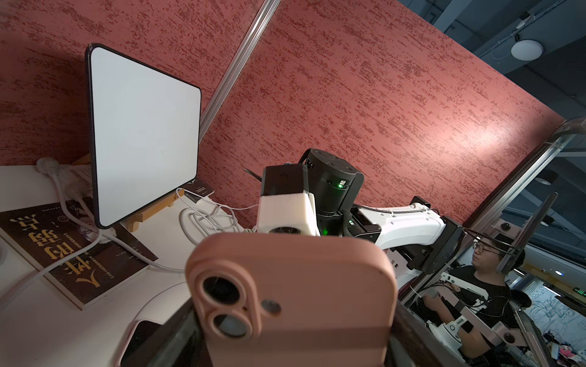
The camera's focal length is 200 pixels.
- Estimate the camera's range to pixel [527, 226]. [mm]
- That's 596 millimetres.
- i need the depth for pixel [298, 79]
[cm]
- Close to 77.4 centimetres.
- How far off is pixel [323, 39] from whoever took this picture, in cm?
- Looks like 74.4 centimetres.
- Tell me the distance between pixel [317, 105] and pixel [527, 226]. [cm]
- Looks like 72.6 centimetres.
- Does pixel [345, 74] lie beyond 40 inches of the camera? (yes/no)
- no
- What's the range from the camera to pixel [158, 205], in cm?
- About 51.7 centimetres.
